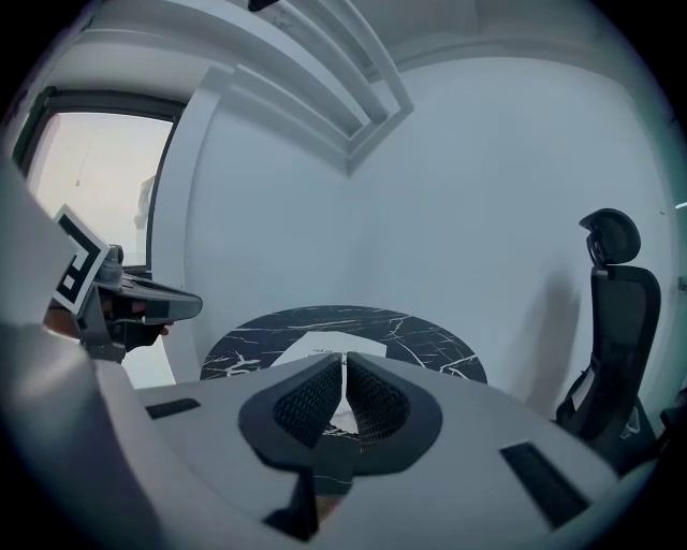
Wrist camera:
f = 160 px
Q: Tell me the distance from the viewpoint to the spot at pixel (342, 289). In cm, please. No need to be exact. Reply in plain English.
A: Along the camera's viewing axis, the spot at pixel (342, 289) is 114 cm out.
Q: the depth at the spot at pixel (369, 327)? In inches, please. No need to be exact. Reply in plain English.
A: From the lens, the spot at pixel (369, 327) is about 24 in away.
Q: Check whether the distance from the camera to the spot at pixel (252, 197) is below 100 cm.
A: yes
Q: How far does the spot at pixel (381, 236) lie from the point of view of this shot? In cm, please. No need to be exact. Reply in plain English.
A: The spot at pixel (381, 236) sits 100 cm from the camera.
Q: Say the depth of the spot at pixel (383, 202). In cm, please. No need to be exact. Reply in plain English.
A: Seen from the camera, the spot at pixel (383, 202) lies at a depth of 98 cm.
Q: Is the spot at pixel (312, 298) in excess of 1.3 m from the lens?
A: no
